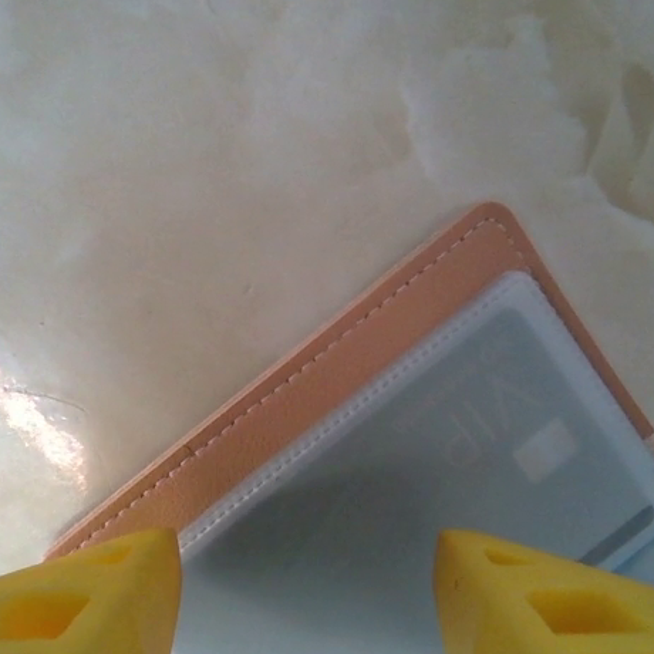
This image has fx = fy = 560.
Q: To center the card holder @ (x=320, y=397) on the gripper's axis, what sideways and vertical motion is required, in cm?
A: Right by 0.2 centimetres, up by 2.1 centimetres.
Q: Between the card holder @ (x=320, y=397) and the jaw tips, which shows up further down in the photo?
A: The jaw tips.
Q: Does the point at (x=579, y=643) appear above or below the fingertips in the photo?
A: Below.
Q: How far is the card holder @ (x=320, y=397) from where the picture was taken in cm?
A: 9.8 centimetres.
